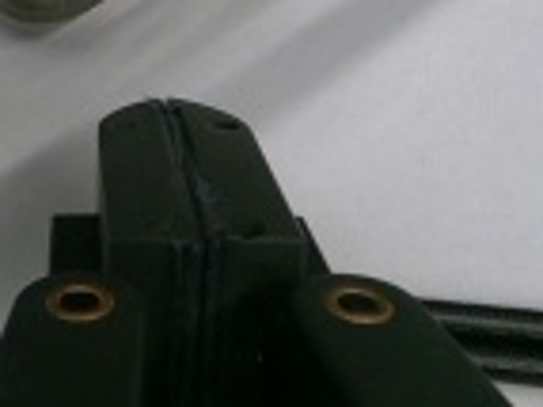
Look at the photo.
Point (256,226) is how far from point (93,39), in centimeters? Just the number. 6.2
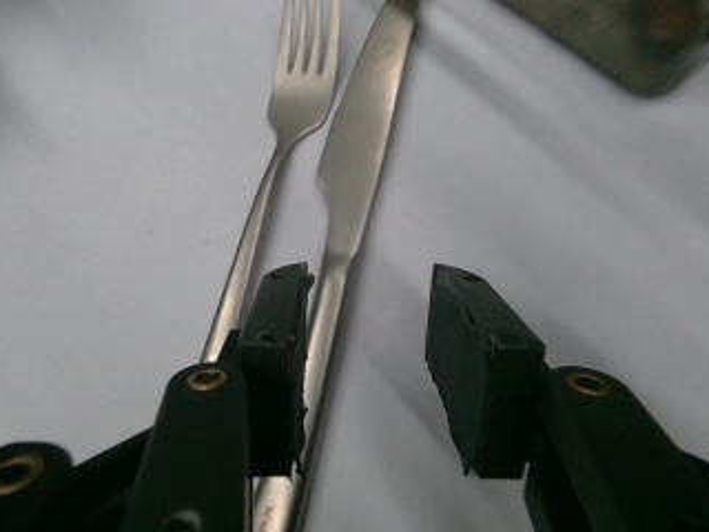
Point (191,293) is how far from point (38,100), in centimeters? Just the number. 12.0
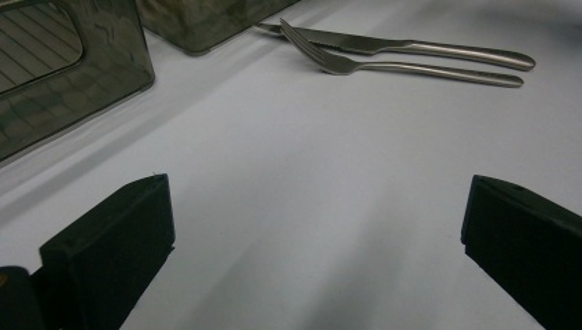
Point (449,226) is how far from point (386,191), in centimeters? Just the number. 3.5
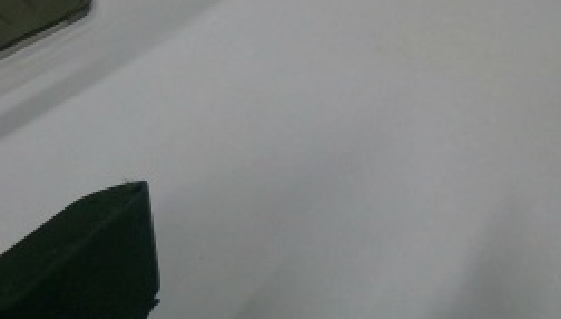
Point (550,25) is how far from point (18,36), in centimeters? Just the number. 21.1
